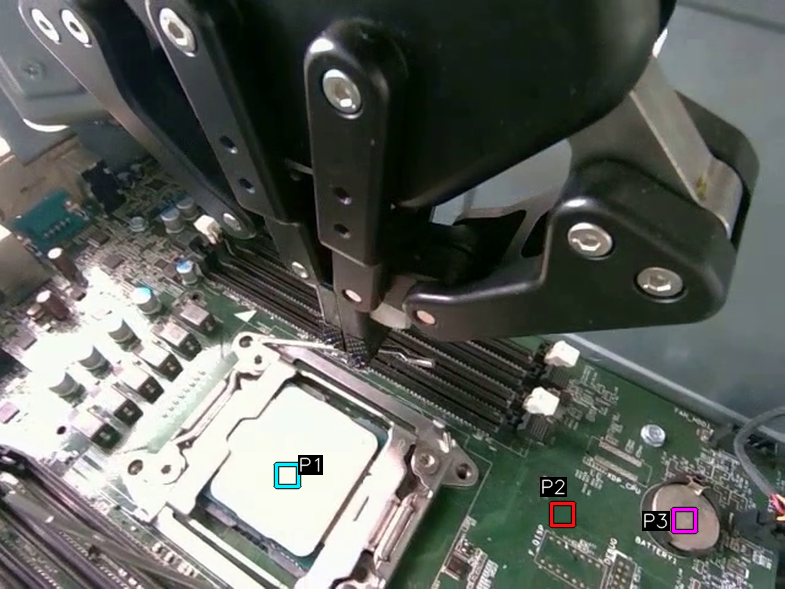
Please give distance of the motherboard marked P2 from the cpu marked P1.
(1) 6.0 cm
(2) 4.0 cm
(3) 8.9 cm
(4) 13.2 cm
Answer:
(3) 8.9 cm
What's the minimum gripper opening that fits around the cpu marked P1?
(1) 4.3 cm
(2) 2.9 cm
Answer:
(1) 4.3 cm
